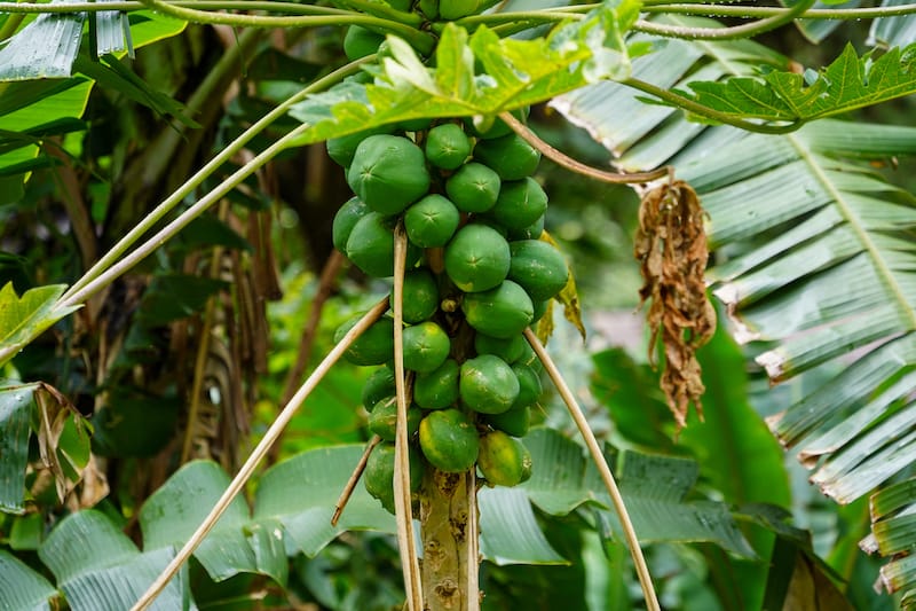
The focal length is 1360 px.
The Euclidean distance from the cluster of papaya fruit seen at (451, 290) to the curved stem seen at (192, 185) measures 43 cm.
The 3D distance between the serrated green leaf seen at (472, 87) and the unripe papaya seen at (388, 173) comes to 20 cm.
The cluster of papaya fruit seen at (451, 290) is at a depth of 211 cm.
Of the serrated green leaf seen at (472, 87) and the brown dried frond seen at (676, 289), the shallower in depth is the serrated green leaf.
